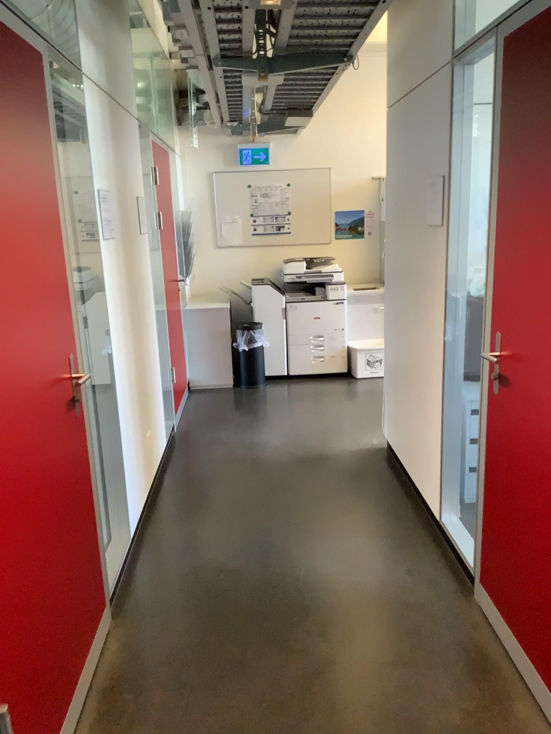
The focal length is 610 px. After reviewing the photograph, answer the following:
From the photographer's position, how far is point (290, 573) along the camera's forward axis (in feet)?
8.95

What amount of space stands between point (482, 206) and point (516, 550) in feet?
4.41

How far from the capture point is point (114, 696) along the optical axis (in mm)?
2059

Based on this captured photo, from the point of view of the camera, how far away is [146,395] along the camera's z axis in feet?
11.4

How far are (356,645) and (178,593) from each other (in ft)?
2.61

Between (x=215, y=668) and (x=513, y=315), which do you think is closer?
(x=513, y=315)

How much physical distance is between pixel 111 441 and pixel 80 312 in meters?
0.70

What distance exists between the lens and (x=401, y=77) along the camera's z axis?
3100mm

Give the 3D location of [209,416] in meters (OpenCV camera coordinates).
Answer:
(-0.52, 0.46, 4.93)

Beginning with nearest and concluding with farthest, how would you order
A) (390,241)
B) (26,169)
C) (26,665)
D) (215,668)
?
1. (26,665)
2. (26,169)
3. (215,668)
4. (390,241)

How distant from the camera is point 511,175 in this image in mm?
1937

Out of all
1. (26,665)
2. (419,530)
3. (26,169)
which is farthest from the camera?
(419,530)

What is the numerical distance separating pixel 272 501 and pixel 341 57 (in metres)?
2.37

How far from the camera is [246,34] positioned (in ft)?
9.07

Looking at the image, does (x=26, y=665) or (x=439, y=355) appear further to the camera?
(x=439, y=355)

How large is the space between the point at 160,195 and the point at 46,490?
2.99 m

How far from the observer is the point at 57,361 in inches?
75.6

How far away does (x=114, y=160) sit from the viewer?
2854mm

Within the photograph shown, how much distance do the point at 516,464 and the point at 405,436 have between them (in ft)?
4.84

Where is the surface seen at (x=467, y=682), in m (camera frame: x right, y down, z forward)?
(0.66, 1.10, 2.06)

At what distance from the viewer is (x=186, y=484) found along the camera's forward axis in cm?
366

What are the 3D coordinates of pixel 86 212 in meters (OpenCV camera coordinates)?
(-0.73, -0.57, 2.37)

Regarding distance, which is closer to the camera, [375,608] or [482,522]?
[482,522]
